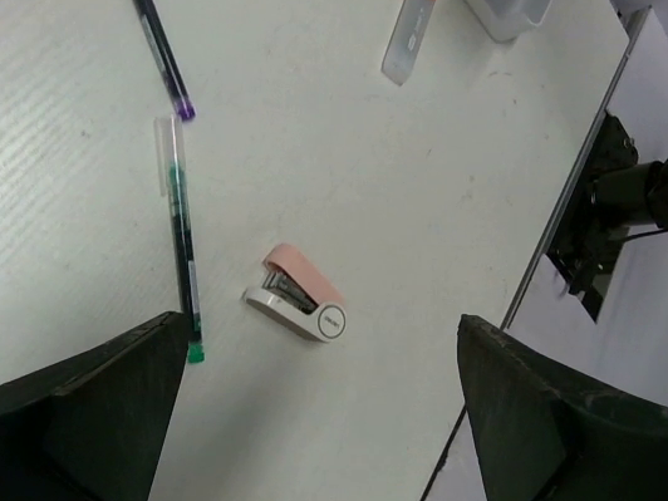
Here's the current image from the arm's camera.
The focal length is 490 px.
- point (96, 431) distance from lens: 9 centimeters
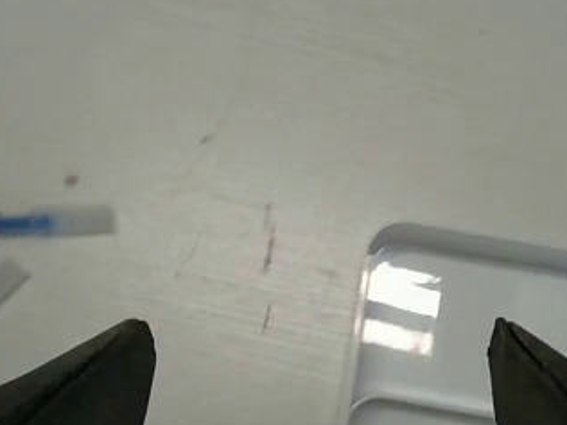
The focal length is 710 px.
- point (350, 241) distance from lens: 37 centimeters
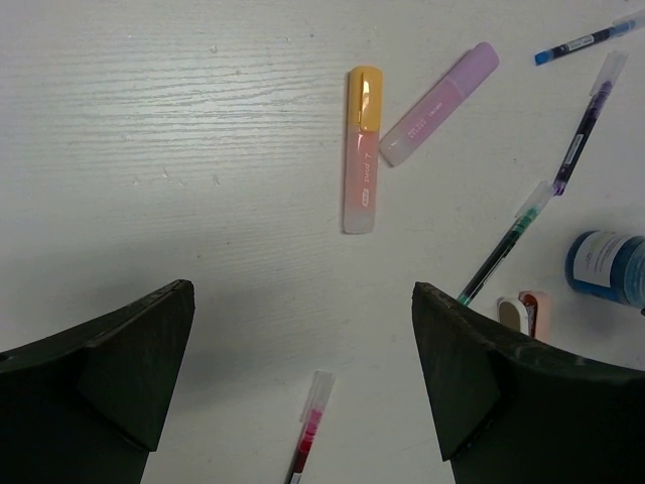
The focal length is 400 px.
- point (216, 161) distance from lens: 26 centimeters
